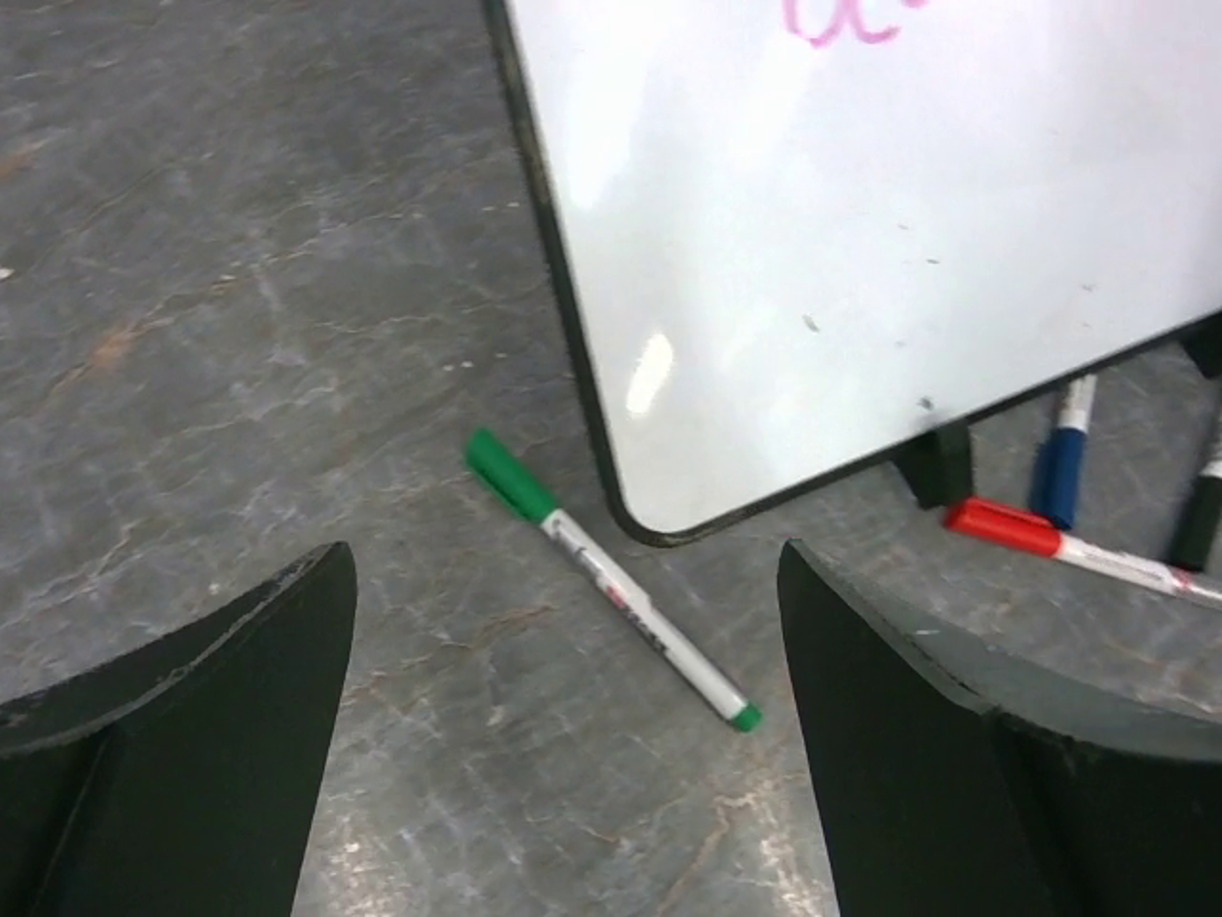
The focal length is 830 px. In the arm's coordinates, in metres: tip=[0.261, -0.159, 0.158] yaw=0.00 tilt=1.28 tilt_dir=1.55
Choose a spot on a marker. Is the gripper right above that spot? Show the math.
Marker: pixel (495, 467)
Where the gripper would land: (539, 683)
Error right in the image ≈ -0.018 m
Error up in the image ≈ 0.073 m
Image right, in the arm's axes = (cos(yaw), sin(yaw)) = (cos(0.00), sin(0.00)) = (1.000, 0.000)
Image up, in the arm's axes = (-sin(yaw), cos(yaw)) = (0.000, 1.000)
Move = error right × image right + error up × image up = -0.018 × (1.000, 0.000) + 0.073 × (0.000, 1.000) = (-0.018, 0.073) m
Target = tip + move = (0.261, -0.159) + (-0.018, 0.073) = (0.243, -0.086) m
Distance to move = √((-0.018)² + 0.073²) = 0.075 m
Lined up (within 0.02 m)? 0.075 ≥ 0.02, so no
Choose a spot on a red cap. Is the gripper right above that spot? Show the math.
Red cap: pixel (984, 520)
Where the gripper would land: (539, 683)
Error right in the image ≈ 0.164 m
Error up in the image ≈ 0.058 m
Image right, in the arm's axes = (cos(yaw), sin(yaw)) = (cos(0.00), sin(0.00)) = (1.000, 0.000)
Image up, in the arm's axes = (-sin(yaw), cos(yaw)) = (0.000, 1.000)
Move = error right × image right + error up × image up = 0.164 × (1.000, 0.000) + 0.058 × (0.000, 1.000) = (0.164, 0.058) m
Target = tip + move = (0.261, -0.159) + (0.164, 0.058) = (0.425, -0.101) m
Distance to move = √(0.164² + 0.058²) = 0.174 m
Lined up (within 0.02 m)? 0.174 ≥ 0.02, so no
